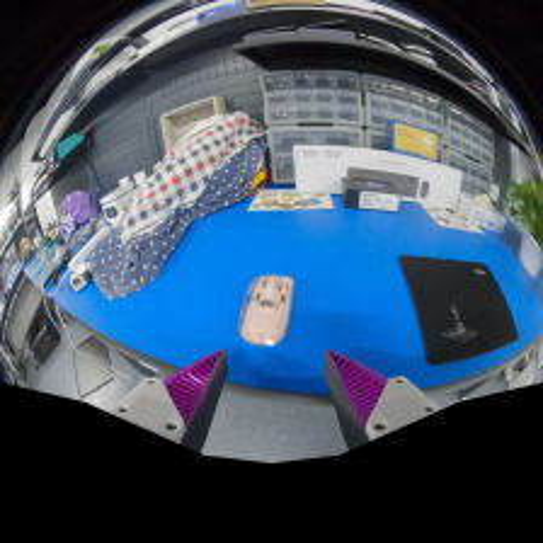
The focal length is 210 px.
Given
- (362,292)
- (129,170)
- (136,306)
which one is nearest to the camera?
(362,292)

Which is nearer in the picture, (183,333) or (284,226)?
(183,333)

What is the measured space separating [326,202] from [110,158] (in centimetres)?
122.7

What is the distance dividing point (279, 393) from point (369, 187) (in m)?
0.482

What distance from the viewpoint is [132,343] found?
0.802ft

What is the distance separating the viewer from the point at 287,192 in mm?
591

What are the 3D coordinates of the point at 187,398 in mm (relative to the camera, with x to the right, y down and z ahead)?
(-43, 65, 87)

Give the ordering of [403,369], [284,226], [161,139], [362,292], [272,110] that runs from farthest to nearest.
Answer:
[161,139] → [272,110] → [284,226] → [362,292] → [403,369]

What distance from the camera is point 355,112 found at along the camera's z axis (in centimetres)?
43.6

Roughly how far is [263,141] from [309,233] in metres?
0.371

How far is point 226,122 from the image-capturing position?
0.495 metres

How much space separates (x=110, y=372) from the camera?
30.94 inches

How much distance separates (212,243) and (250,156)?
0.984ft

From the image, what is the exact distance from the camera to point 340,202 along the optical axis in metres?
0.517

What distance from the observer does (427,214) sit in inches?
17.59

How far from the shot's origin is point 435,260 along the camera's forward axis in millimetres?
302

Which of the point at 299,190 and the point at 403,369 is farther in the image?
the point at 299,190

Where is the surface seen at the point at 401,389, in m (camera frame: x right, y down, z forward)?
(0.066, 0.060, 0.080)

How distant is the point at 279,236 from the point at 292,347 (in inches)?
9.47

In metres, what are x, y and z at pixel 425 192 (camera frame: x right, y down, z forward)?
(0.455, -0.231, 0.472)

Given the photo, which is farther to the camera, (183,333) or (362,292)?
(362,292)

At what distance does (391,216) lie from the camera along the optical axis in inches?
17.32

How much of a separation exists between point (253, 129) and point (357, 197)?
1.329 feet
